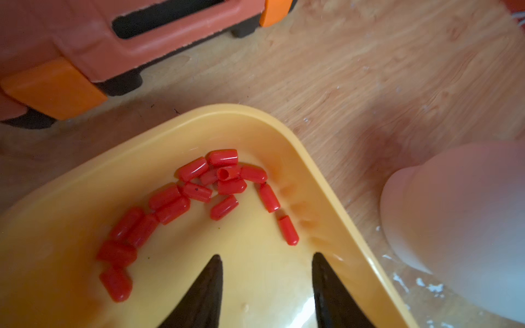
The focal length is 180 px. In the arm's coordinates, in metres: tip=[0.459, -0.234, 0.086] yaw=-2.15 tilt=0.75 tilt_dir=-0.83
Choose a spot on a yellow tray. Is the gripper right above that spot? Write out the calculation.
Yellow tray: at (55, 227)
Going straight down, the gripper lands at: (249, 242)
Offset right in the image ≈ -0.106 m
Offset up in the image ≈ 0.018 m
Image right, in the arm's axes = (cos(yaw), sin(yaw)) = (cos(-2.15), sin(-2.15)) = (-0.547, -0.837)
Image up, in the arm's axes = (-sin(yaw), cos(yaw)) = (0.837, -0.547)
Move = offset right × image right + offset up × image up = -0.106 × (-0.547, -0.837) + 0.018 × (0.837, -0.547) = (0.073, 0.079) m
Target = tip + move = (0.459, -0.234) + (0.073, 0.079) = (0.532, -0.155) m
Length of the move = √(0.073² + 0.079²) = 0.108 m
Lined up (within 0.02 m)? 0.108 ≥ 0.02, so no
